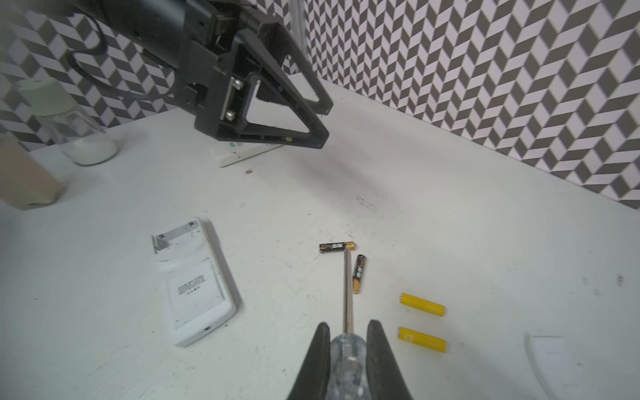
**The remote control at 196,281 from the table at 449,224, distance in mm? Roughly is fine. Format: JSON**
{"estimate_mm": 318}

**Need depth of the table at 449,224 from the camera. Use mm. Roughly is fine. Format: JSON**
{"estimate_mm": 309}

**Please report the distance between the lens and the remote control at 196,281. Use mm. Roughly is fine. Format: JSON**
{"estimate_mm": 236}

**dist pixel 370,47 to pixel 552,104 in mm? Roughly is fine. Format: JSON**
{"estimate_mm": 385}

